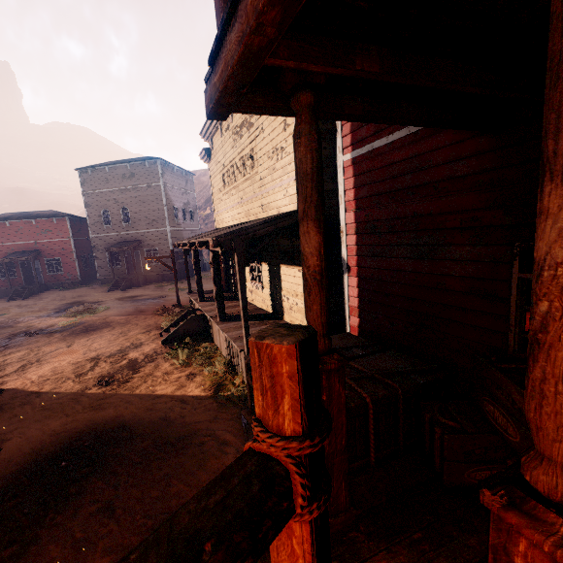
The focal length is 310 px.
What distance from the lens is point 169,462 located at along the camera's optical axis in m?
5.16

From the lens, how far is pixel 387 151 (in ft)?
17.1

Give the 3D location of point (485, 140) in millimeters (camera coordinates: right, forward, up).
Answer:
(2383, 3806, 1646)

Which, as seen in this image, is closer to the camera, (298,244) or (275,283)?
(298,244)

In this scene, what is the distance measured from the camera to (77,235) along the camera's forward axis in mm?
30595

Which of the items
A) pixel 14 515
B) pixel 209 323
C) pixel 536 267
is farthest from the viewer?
pixel 209 323

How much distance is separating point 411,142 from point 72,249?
109 ft

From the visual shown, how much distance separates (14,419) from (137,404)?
281 cm

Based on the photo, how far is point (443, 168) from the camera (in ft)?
14.3

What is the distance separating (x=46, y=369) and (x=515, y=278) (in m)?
12.5

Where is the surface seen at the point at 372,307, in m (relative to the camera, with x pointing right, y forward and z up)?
(1.73, 6.02, -0.51)

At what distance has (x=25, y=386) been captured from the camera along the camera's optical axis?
8590 mm

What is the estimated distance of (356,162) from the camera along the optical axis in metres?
5.90

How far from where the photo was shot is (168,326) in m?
12.5

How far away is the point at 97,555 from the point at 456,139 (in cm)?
687

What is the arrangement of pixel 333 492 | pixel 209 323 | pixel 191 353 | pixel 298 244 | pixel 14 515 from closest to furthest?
pixel 333 492 < pixel 14 515 < pixel 298 244 < pixel 191 353 < pixel 209 323

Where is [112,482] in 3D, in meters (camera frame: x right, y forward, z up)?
(-2.74, 4.78, -3.25)

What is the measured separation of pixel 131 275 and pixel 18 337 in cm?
1576

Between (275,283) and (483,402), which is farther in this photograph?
(275,283)

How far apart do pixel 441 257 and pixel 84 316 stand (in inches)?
735

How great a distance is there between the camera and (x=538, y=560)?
108cm

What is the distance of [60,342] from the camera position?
503 inches

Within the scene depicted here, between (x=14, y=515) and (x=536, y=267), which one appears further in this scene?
(x=14, y=515)
